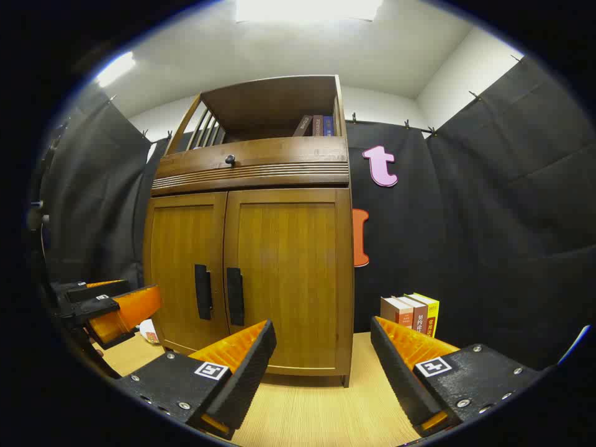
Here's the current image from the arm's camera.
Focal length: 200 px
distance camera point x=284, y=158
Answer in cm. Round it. It's roughly 49cm from the lens.
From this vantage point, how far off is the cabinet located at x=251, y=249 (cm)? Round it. The depth is 44cm.
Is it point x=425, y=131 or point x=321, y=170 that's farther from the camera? Point x=425, y=131 is deeper.
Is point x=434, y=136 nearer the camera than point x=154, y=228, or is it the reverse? It looks like point x=154, y=228 is nearer.
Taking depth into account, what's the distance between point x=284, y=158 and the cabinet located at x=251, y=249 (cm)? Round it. It comes to 27cm.
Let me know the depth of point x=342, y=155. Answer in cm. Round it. Point x=342, y=155 sits about 47cm away.
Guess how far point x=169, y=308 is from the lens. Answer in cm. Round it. 43cm from the camera.
